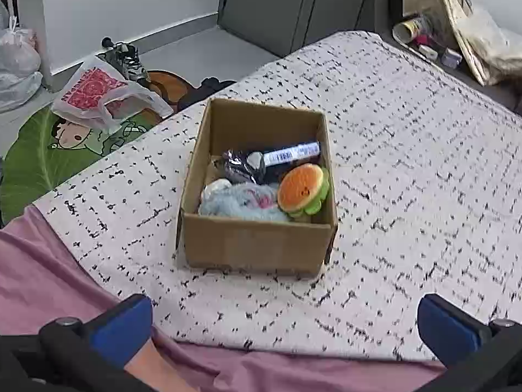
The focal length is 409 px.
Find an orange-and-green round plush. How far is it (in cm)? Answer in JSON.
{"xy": [303, 188], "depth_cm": 41.6}
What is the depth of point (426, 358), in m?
0.380
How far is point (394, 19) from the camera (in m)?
1.030
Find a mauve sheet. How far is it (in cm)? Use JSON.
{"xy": [34, 279], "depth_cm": 37.2}
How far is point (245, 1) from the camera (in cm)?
168.5
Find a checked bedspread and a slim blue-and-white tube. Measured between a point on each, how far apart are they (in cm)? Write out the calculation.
Checked bedspread: at (428, 163), depth ≈ 62.5 cm
Slim blue-and-white tube: at (291, 151), depth ≈ 47.9 cm
Offset in the image plane ≈ 22.1 cm
Depth offset = 62.5 - 47.9 = 14.6 cm
Distance = √(offset in the image plane² + depth offset²) = √(22.1² + 14.6²) = 26.5 cm
